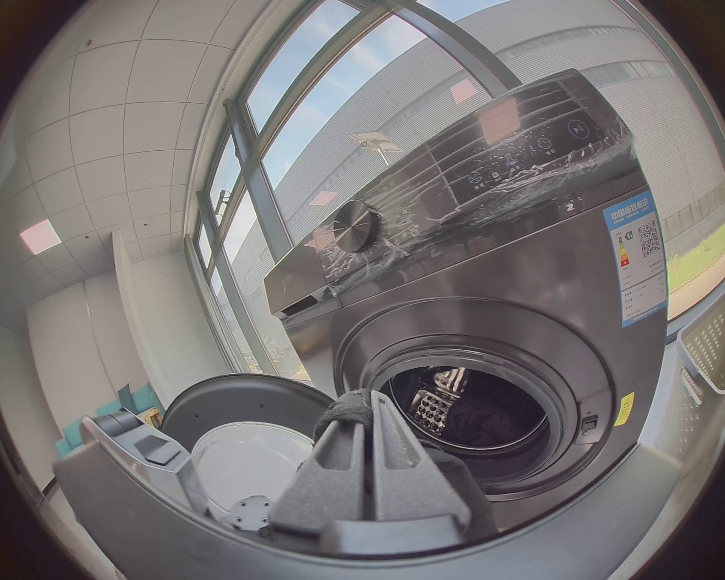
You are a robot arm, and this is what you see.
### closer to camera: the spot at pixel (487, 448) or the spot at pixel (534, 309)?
The spot at pixel (534, 309), by the look of it.

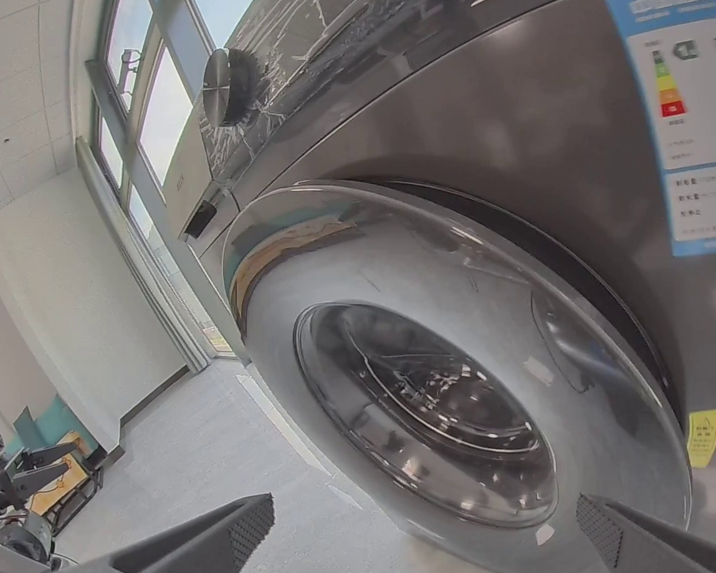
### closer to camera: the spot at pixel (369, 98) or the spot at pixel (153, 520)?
The spot at pixel (369, 98), by the look of it.

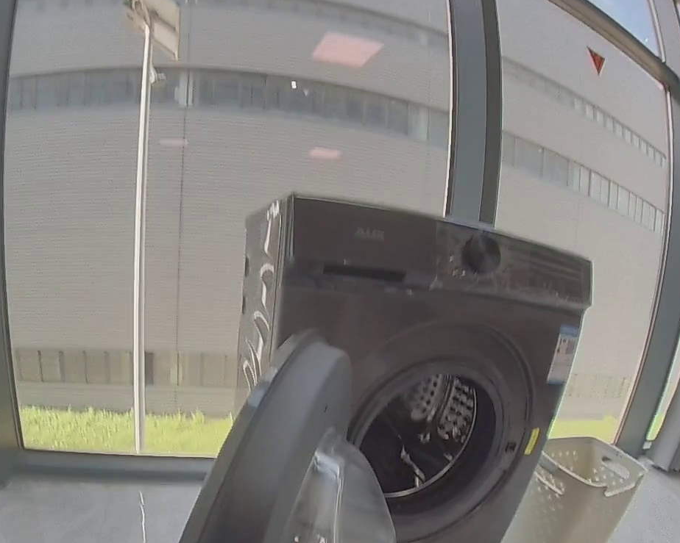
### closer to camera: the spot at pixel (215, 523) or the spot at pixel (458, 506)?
The spot at pixel (215, 523), by the look of it.

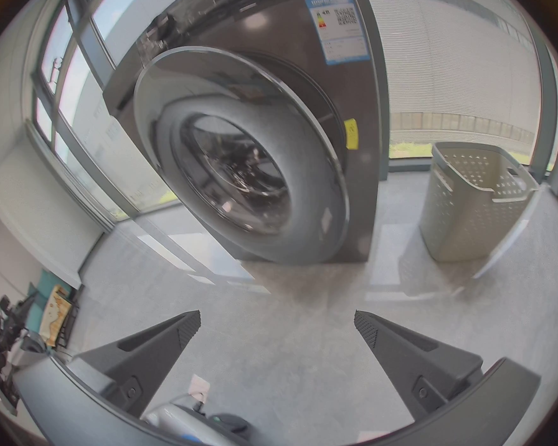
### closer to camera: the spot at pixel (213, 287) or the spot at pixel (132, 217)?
The spot at pixel (213, 287), by the look of it.

